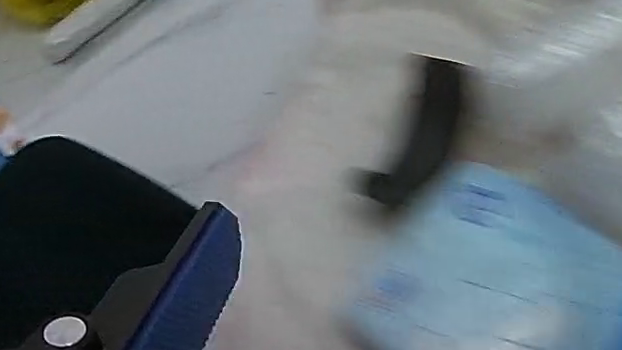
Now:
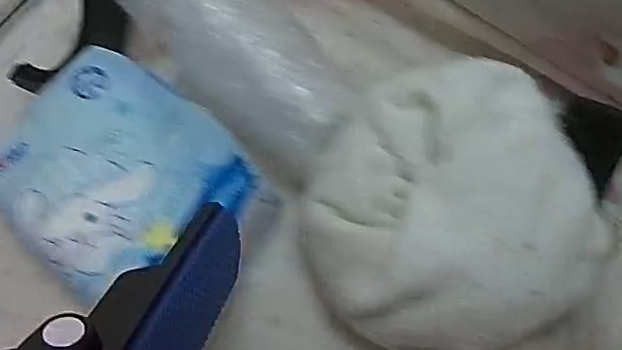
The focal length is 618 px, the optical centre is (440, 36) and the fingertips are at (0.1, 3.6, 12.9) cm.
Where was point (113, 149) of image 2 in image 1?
[521, 284]
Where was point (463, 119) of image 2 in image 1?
out of view
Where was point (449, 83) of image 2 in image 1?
out of view
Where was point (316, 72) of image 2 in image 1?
out of view
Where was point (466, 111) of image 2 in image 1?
out of view
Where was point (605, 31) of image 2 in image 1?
out of view
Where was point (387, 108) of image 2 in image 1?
out of view
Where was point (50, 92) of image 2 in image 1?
[427, 215]
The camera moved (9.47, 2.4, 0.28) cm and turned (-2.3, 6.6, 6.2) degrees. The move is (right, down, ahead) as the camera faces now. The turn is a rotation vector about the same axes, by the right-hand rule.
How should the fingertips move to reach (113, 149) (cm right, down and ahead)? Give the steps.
Same point in image 1: (521, 284)
Lens distortion: too large to triangulate
Depth by eye ≈ 14.2 cm
Right of the camera ≈ -8.5 cm
Down from the camera ≈ 2.9 cm
Offset = (right, down, depth) − fingertips = (-8.5, 2.9, 14.2) − (0.1, 3.6, 12.9) = (-8.6, -0.7, 1.3) cm
Would closing now pinch that exact spot? no
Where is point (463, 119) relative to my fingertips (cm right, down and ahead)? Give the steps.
Same point in image 1: out of view, so can't triangulate
Depth by eye ≈ 13.4 cm
Right of the camera = (x − centre x) × depth ÷ focal length = (463 − 440) × 13.4 ÷ 618 = 0.5 cm
Down from the camera = (y − centre y) × depth ÷ focal length = (119 − 36) × 13.4 ÷ 618 = 1.8 cm
Offset = (right, down, depth) − fingertips = (0.5, 1.8, 13.4) − (0.1, 3.6, 12.9) = (0.4, -1.8, 0.5) cm
Would closing now pinch that exact spot? maybe
